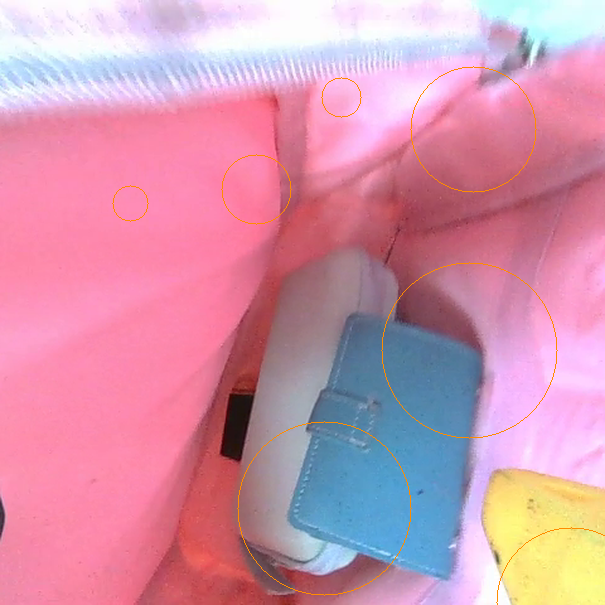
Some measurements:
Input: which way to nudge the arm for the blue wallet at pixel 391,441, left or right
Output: right
